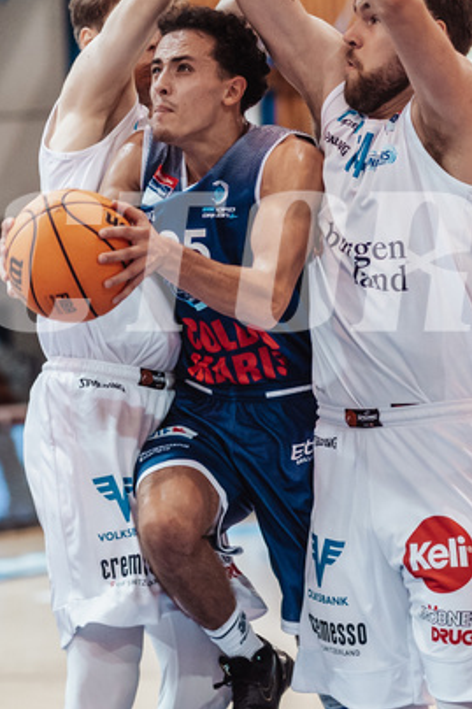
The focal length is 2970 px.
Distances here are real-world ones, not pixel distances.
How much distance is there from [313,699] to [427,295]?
29.7 ft

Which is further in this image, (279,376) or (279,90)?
(279,90)

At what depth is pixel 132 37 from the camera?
824 cm

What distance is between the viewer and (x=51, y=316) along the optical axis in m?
7.47

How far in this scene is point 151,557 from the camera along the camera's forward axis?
306 inches

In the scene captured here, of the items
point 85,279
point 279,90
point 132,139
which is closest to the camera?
point 85,279

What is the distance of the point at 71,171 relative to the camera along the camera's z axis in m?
8.63

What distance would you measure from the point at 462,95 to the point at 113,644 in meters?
2.04

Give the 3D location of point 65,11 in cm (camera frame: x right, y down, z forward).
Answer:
(-246, -495, 4284)

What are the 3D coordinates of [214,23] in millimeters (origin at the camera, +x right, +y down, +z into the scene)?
(-60, -941, 8440)

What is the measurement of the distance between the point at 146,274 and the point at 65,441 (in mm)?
1443

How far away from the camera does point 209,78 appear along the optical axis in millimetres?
8328

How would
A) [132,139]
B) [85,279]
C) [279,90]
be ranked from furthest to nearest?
[279,90], [132,139], [85,279]

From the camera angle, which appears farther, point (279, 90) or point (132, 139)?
point (279, 90)

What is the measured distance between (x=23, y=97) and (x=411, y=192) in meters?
35.3

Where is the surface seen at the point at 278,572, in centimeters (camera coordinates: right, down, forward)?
(12, 61, 836)

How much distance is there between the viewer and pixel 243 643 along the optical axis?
825 cm

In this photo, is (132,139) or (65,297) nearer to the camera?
(65,297)

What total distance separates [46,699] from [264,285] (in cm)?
890

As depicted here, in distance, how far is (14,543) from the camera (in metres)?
29.0

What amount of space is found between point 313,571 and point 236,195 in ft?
3.60

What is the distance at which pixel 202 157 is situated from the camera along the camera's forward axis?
8420 millimetres

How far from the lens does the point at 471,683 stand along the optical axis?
7.21m
